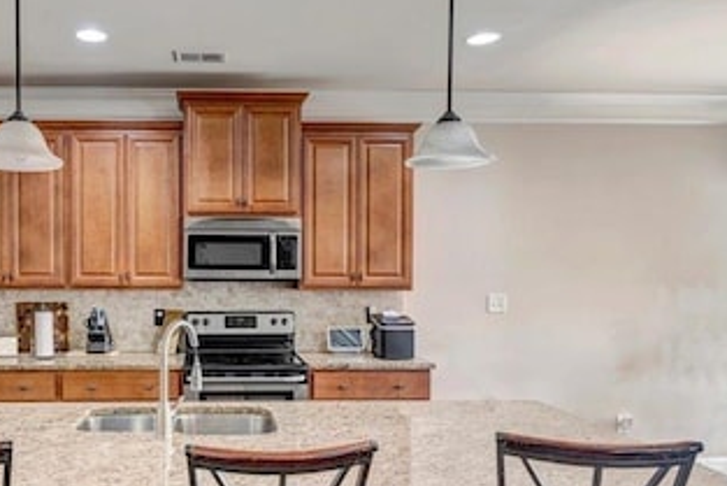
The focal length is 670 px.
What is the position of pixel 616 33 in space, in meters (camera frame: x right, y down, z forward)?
(1.23, -1.05, 3.84)

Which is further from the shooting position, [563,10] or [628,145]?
[628,145]

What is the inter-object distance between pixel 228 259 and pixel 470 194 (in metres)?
1.77

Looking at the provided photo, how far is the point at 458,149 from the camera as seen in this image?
2196 mm

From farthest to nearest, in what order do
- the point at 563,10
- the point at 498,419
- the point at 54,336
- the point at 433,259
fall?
the point at 433,259 > the point at 54,336 > the point at 563,10 > the point at 498,419

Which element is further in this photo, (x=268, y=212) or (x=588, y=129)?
(x=588, y=129)

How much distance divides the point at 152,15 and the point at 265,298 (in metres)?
2.00

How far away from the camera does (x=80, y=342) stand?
13.6ft

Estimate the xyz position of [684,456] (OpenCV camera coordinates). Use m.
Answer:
(0.67, 0.47, 1.60)

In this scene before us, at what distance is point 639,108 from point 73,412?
4306 millimetres

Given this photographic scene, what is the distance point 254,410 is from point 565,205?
316 centimetres

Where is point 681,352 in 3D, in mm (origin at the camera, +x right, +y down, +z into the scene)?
(2120, 776, 5151)

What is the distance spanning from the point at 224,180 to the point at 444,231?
63.7 inches

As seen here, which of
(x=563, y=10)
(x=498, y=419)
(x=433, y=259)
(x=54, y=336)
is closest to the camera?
(x=498, y=419)

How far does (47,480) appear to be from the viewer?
1598mm

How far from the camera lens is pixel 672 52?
13.8 ft

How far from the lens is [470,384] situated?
4823 millimetres

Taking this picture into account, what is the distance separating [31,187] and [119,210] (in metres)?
0.57

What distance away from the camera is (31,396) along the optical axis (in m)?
3.52

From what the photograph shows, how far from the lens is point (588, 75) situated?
459 cm

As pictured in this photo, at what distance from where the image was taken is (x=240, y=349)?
166 inches

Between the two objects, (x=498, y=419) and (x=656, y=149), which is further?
(x=656, y=149)

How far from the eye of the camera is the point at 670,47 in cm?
412
